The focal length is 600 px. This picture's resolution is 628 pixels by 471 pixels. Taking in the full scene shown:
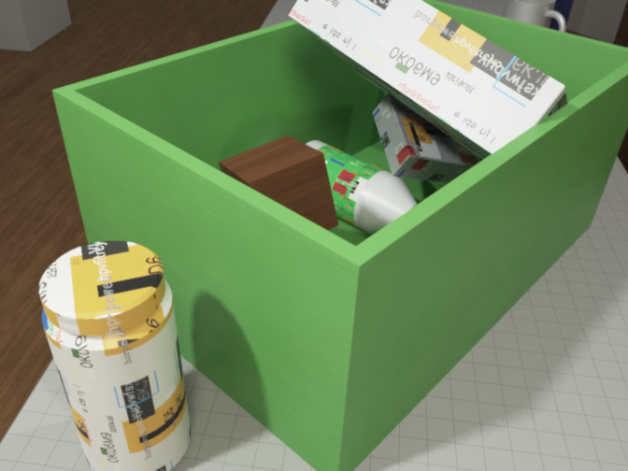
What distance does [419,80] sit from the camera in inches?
16.02

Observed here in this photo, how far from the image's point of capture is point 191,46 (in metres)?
2.738

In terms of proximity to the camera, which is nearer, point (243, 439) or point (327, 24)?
point (243, 439)

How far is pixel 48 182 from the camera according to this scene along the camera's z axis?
1.759 meters

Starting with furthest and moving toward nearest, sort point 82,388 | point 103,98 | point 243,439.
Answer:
point 103,98 → point 243,439 → point 82,388

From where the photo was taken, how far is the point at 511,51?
1.830 feet

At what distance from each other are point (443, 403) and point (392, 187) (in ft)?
0.641

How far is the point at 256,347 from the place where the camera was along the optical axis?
1.152 feet

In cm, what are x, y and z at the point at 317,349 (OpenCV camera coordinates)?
(0.2, 5.8, 30.7)

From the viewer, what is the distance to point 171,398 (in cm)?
32.9

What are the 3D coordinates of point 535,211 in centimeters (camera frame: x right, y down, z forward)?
(15.5, -1.7, 42.2)

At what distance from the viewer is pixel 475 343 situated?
453 millimetres

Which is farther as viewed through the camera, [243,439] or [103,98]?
[103,98]

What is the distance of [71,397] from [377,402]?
16.7 cm

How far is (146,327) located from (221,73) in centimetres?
26.2

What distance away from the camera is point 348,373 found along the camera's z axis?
29.7 cm

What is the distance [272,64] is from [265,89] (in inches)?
0.85
